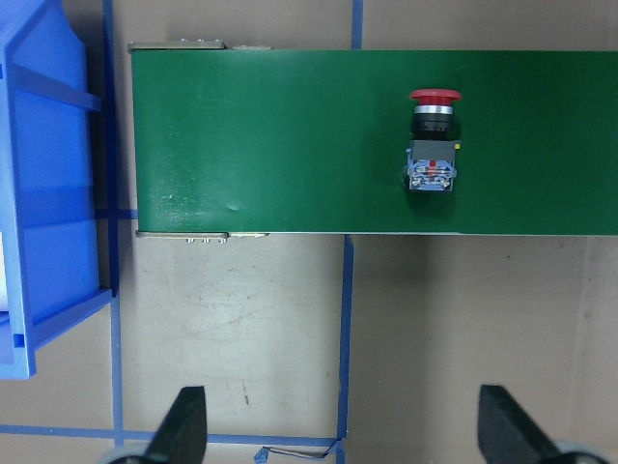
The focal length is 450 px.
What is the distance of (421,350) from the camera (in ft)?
1.52

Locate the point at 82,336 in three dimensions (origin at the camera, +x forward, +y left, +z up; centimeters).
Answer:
(47.1, 24.1, -10.8)

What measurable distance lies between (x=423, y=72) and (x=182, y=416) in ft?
1.08

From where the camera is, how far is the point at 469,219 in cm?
37.7

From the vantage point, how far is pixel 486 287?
17.92 inches

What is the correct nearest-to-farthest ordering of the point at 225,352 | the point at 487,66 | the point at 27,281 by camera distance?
the point at 27,281 → the point at 487,66 → the point at 225,352

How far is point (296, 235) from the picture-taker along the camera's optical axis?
45.3cm

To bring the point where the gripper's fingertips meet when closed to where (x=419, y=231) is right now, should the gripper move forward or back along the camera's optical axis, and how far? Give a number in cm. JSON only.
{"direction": "forward", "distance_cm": 21.9}

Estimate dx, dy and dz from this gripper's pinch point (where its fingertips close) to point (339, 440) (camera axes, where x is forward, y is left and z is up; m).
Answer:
(0.318, -0.017, -0.163)

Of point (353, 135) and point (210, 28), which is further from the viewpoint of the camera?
point (210, 28)

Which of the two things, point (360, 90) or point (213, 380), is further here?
point (213, 380)

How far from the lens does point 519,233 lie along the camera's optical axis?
377mm

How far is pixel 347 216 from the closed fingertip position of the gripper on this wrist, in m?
0.23

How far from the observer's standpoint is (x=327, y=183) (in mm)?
378

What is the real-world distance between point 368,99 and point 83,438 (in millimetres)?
459

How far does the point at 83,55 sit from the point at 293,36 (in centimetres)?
20.0

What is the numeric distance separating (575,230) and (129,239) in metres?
0.41

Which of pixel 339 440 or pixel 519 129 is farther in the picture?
pixel 339 440

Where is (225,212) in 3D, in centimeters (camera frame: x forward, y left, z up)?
(38.2, 7.3, 1.8)

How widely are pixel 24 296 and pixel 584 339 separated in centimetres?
51.1

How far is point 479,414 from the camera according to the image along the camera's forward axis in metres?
0.14

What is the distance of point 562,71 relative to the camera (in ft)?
1.19

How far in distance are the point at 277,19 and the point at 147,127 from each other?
0.16 meters

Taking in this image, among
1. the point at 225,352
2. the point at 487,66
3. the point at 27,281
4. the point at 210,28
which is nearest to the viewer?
the point at 27,281

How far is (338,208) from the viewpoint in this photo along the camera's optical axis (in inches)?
14.93

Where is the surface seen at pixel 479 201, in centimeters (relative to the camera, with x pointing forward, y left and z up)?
(37.6, -14.1, 2.7)

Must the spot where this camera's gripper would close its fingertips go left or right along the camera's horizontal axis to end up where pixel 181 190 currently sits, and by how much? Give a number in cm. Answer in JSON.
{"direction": "left", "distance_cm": 12.3}
